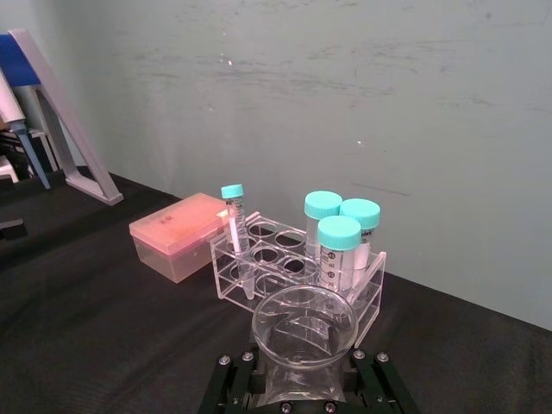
Say whether point <513, 81> sits closer to the lens than point <459, 260> does. (Y/N)
Y.
What depth would a depth sensor at the camera report for point <466, 360>?
30 centimeters.
Estimate the real-world distance between point <459, 260> and point <513, 81>.
33 centimeters.
Determine the distance from point <90, 124> to point <30, 282>.
104 centimeters.
In three-dimensional space, how far apart are point <313, 78> and point <466, 360>?
55 centimeters.
